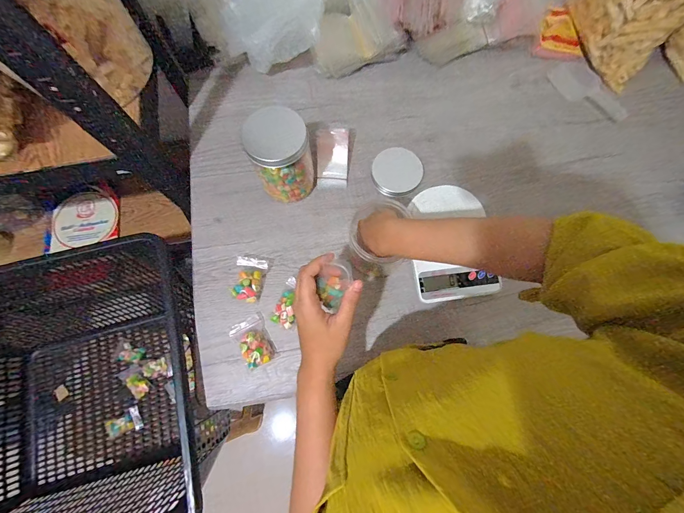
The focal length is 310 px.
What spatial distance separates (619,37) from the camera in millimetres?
529

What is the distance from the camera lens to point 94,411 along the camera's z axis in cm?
70.5

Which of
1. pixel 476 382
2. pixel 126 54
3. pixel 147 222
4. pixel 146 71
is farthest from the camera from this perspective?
pixel 147 222

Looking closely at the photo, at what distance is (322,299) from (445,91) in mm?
499

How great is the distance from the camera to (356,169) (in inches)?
21.39

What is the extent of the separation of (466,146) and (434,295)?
293mm

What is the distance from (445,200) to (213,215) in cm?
38.6

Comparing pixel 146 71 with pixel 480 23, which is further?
pixel 480 23

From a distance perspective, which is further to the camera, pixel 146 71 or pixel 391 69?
pixel 391 69

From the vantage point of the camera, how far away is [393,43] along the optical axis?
57.2 cm

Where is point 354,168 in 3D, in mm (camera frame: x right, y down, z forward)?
(23, -156, 543)

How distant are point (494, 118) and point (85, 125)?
25.57 inches

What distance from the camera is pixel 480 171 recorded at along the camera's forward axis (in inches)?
21.72

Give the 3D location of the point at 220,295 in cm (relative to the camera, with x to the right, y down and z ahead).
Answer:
(-19.1, 6.1, 48.6)

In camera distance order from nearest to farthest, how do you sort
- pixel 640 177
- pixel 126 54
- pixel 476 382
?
pixel 476 382 < pixel 126 54 < pixel 640 177

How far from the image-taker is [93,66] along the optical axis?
41.0 cm

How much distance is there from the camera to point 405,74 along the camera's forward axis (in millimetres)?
594

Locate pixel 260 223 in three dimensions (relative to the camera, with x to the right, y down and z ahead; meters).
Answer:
(-0.138, -0.055, 0.524)

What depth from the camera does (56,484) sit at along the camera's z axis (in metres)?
0.671

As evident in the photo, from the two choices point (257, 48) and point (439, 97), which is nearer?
point (257, 48)

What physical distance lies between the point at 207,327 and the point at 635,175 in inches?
30.82

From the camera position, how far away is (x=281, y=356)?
1.511 ft

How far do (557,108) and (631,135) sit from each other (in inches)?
5.17
